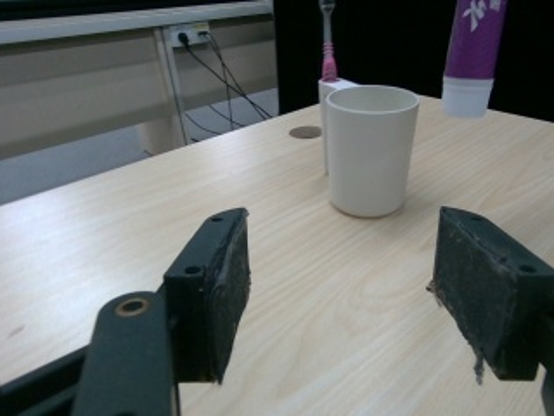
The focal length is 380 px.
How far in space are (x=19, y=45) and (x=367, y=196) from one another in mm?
1350

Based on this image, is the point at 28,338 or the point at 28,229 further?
the point at 28,229

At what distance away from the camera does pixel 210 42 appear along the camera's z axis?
61.70 inches

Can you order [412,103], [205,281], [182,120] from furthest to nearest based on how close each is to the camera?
[182,120]
[412,103]
[205,281]

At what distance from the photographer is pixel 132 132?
2393 millimetres

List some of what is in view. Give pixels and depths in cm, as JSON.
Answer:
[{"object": "small brown disc", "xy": [305, 132], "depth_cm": 51.1}, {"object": "small white holder", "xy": [336, 84], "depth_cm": 34.4}, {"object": "tube", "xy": [473, 52], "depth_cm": 20.5}, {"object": "cup", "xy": [371, 148], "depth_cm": 28.5}, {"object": "pink-handled toothbrush", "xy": [328, 47], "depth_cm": 34.8}]

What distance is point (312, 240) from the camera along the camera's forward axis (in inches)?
12.04

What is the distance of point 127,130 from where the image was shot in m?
2.434

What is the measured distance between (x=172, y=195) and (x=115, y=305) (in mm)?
331

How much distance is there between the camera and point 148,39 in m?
1.456

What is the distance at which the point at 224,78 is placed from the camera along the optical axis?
5.581ft

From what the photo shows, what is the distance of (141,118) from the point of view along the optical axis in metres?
1.566

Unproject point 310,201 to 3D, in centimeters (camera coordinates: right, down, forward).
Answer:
(3.3, -0.6, 35.5)

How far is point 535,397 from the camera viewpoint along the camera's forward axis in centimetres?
17.5

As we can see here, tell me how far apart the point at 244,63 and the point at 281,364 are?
5.629ft

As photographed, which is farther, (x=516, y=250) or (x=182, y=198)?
(x=182, y=198)

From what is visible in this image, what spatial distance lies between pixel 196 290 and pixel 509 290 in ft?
0.192

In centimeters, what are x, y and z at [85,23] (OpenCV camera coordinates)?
(-62.6, -60.8, 129.9)
